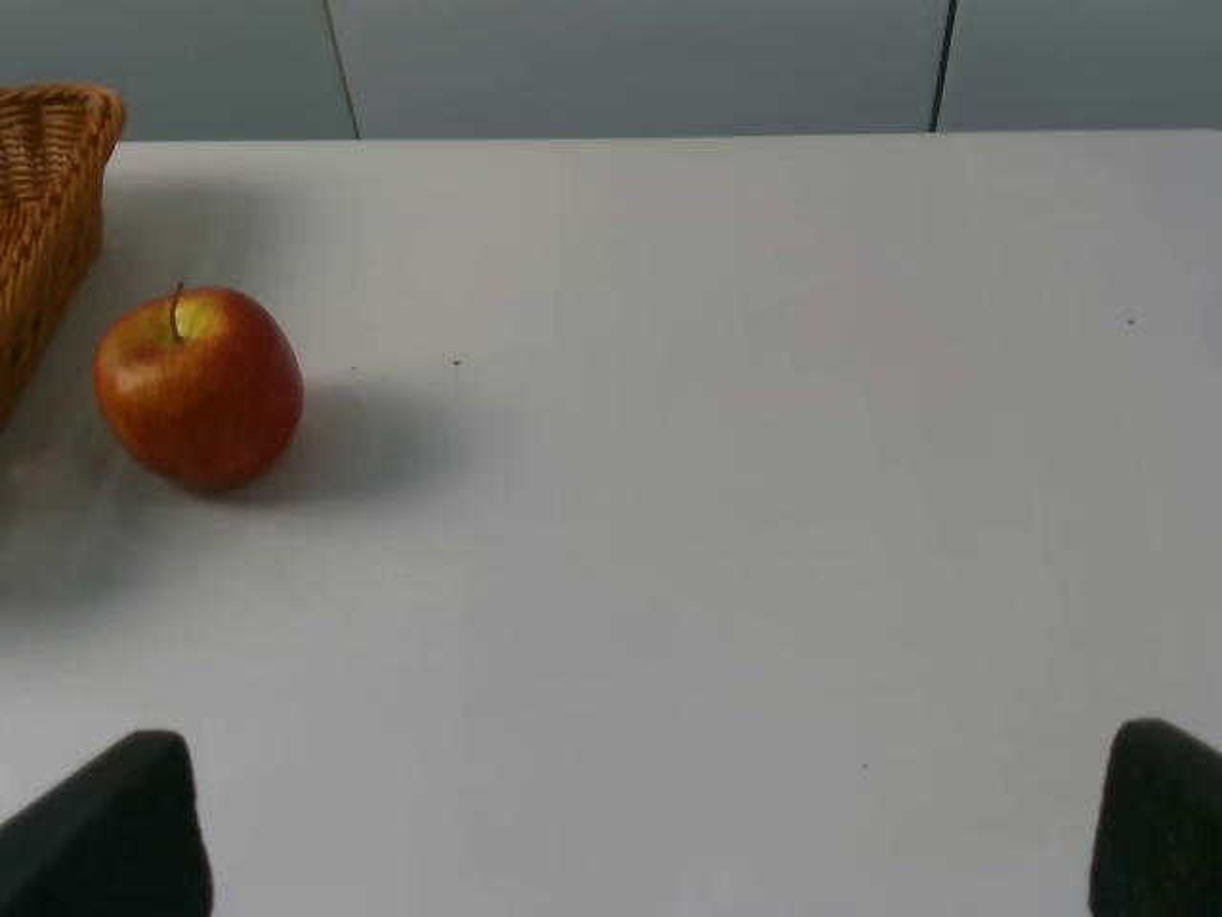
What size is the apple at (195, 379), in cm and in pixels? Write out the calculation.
Real span ≈ 8.4 cm
Opposite edges: (152, 302), (253, 480)
Span in pixels = sqrt((253 - 152)^2 + (480 - 302)^2) = 205 px
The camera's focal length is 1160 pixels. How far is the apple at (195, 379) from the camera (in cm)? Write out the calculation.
Depth = focal length * real span / span in pixels = 1160 * 8.4 / 205 = 47.5 cm
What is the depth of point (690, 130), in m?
0.865
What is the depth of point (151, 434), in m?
0.474
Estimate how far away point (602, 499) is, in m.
0.494
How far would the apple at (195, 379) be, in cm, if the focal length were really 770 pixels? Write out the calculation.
Depth = focal length * real span / span in pixels = 770 * 8.4 / 205 = 31.6 cm
